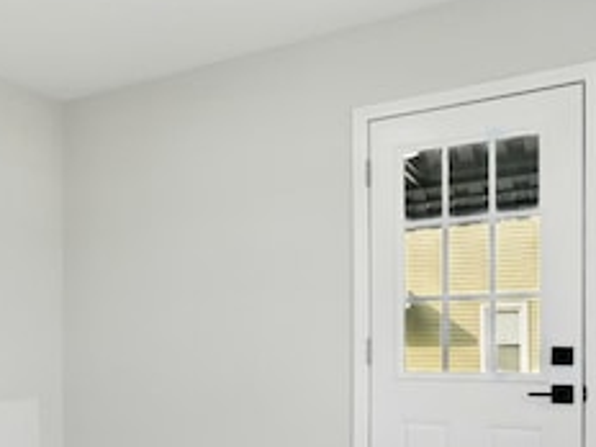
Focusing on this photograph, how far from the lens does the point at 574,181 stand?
9.38ft

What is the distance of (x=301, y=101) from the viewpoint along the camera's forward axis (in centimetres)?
333

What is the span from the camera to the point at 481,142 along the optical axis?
9.92 feet

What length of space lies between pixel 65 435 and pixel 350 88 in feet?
7.31

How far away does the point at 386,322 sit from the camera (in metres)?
3.04

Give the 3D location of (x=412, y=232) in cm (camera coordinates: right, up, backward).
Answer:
(43, -6, -308)

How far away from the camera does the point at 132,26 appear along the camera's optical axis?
3100 mm

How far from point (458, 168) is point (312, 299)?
777 mm

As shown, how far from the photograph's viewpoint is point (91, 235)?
3662 mm

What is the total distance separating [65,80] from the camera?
3574mm

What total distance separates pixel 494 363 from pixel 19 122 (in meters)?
2.49

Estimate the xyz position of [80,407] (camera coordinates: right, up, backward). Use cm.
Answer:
(-116, -98, -353)

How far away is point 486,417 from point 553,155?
1.00 meters

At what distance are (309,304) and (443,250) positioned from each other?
589mm

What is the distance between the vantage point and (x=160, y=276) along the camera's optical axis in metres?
3.48

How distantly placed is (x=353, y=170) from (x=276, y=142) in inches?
15.7

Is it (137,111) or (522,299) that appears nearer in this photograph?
(522,299)

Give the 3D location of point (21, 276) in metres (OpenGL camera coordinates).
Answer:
(-1.40, -0.26, -3.39)

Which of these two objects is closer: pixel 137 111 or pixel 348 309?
pixel 348 309

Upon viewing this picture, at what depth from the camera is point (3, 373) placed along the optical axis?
10.5 ft
